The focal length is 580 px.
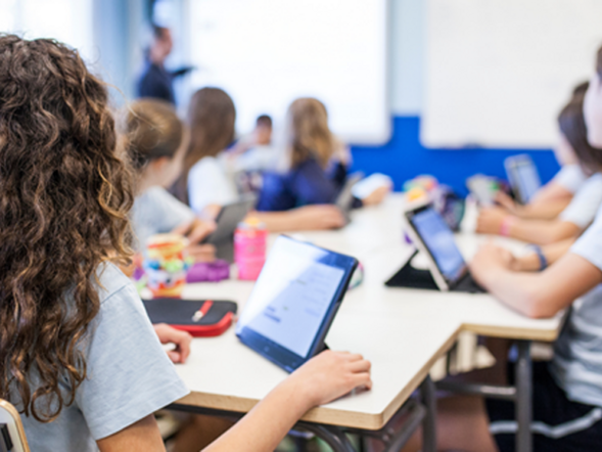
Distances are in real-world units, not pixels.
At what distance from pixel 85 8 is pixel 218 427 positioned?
4.34 meters

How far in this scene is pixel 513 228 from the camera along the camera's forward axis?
219 centimetres

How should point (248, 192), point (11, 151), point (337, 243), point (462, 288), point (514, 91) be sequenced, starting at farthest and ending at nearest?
point (514, 91) → point (248, 192) → point (337, 243) → point (462, 288) → point (11, 151)

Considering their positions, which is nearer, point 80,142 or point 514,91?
point 80,142

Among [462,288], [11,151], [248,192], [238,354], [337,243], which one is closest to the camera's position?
[11,151]

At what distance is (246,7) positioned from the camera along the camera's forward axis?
16.2 ft

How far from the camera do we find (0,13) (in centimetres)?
364

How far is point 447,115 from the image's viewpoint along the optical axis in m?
4.39

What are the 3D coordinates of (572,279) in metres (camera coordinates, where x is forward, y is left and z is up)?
(1.22, -0.58, -0.11)

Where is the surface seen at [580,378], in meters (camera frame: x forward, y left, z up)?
(1.29, -0.63, -0.34)

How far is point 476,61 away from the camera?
4.26 m

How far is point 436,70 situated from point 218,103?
244 cm

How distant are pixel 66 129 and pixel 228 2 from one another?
470cm

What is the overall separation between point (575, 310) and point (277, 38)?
159 inches

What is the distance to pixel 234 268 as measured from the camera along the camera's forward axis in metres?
1.75

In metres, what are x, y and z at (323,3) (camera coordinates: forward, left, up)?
(4.67, -0.18, 1.80)

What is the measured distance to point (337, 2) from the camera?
463 cm

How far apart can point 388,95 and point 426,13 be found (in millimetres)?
661

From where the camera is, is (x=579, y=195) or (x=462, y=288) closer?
(x=462, y=288)

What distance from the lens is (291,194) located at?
2627 mm

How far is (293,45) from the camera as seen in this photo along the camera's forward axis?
4840 millimetres

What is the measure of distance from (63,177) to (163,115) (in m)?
1.27
